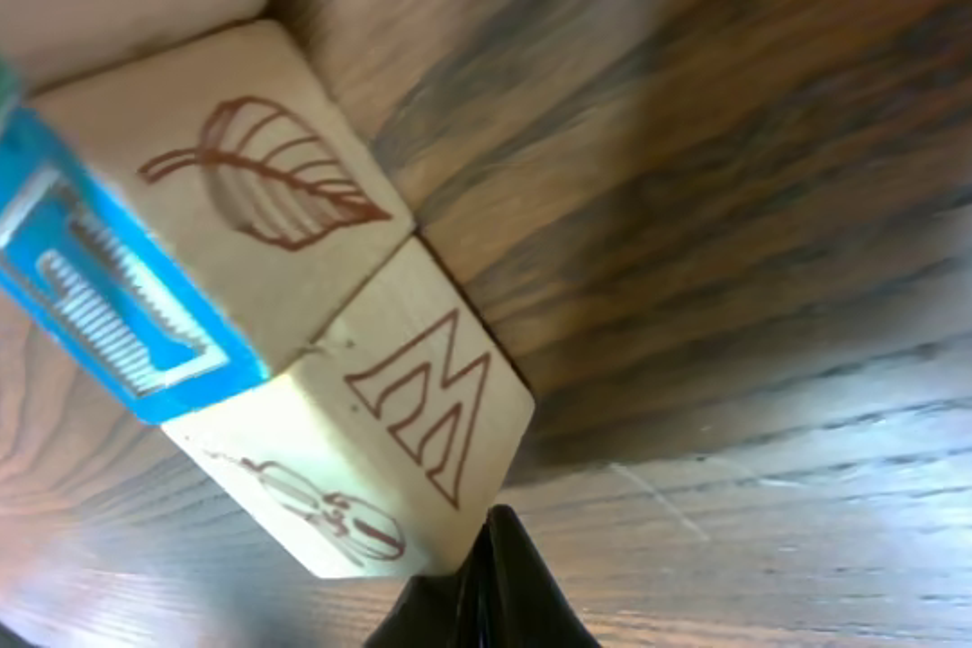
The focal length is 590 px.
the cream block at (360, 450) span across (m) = 0.039
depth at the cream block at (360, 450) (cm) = 6.2
